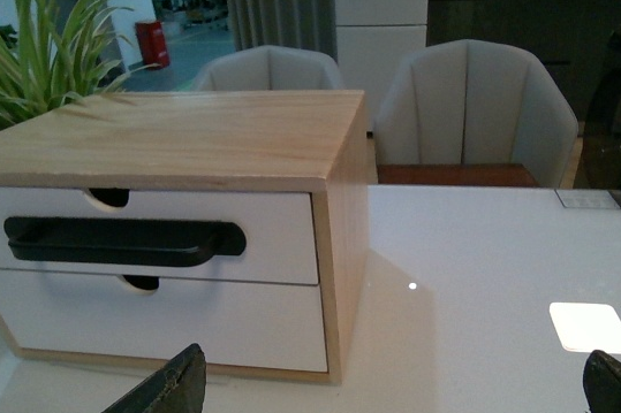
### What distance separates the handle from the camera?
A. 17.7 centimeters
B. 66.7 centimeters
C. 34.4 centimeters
C

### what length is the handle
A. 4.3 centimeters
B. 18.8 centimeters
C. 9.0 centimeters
B

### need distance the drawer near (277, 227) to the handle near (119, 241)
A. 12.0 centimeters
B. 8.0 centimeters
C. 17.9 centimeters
A

